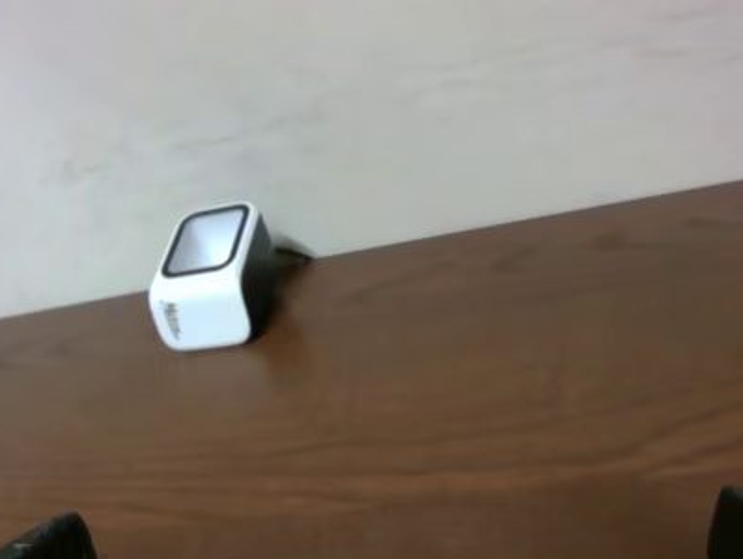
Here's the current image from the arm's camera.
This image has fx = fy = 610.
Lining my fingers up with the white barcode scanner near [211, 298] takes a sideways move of 146 mm to the left.
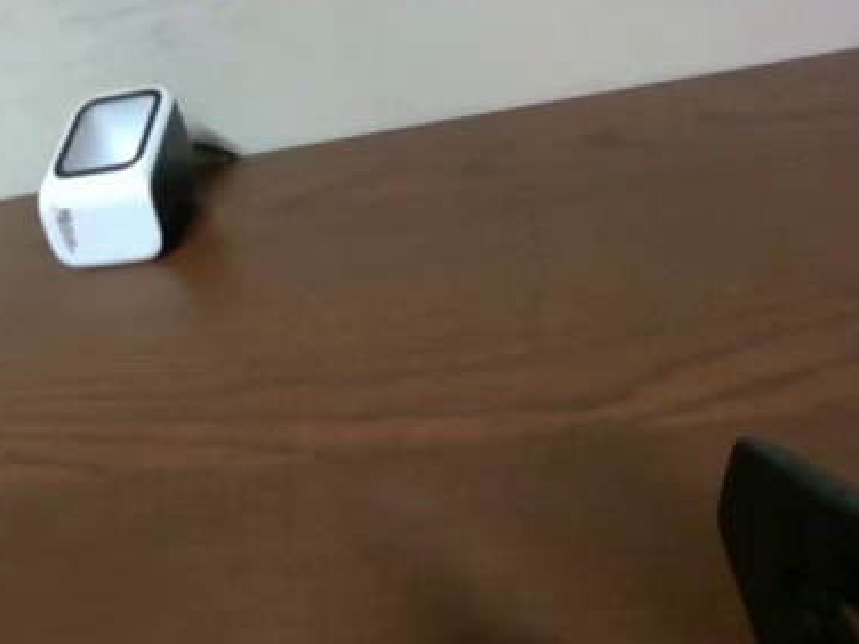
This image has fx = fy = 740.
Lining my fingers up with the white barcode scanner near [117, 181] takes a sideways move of 143 mm to the left.
